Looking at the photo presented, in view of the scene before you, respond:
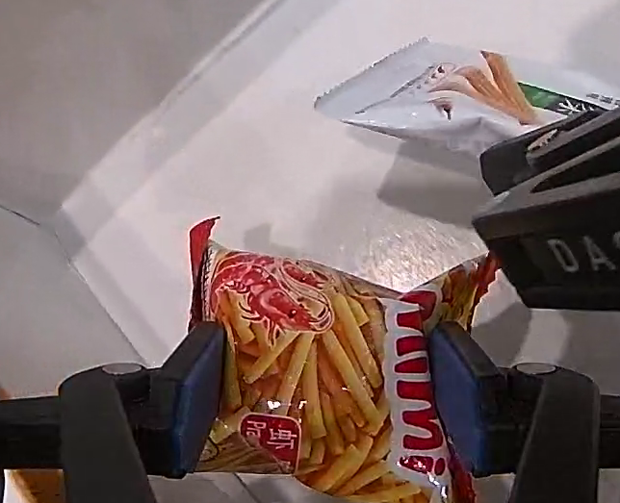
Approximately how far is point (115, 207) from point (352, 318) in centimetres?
15.2

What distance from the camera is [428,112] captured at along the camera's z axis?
179 millimetres

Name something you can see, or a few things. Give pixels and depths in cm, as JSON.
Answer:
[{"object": "red-orange shrimp-stick packet", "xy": [334, 375], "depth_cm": 14.1}]

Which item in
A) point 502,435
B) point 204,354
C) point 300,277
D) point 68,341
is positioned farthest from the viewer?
point 68,341

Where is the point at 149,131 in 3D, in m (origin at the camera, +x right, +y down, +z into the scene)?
(-0.062, -0.046, 0.271)

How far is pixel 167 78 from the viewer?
10.35 inches

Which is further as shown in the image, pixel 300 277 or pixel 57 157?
pixel 57 157

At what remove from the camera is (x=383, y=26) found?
25.7 centimetres

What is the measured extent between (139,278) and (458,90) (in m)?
0.14

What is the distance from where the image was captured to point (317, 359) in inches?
5.59

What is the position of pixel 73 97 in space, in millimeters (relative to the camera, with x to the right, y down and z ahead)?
(-82, -51, 234)

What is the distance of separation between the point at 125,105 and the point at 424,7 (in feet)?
0.39

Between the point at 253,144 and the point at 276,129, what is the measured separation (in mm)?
10

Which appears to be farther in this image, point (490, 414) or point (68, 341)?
point (68, 341)

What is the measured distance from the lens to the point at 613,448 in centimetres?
9.2

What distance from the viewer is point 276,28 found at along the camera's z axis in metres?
0.27

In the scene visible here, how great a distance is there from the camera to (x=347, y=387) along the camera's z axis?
140 millimetres

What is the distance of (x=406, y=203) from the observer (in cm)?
23.8
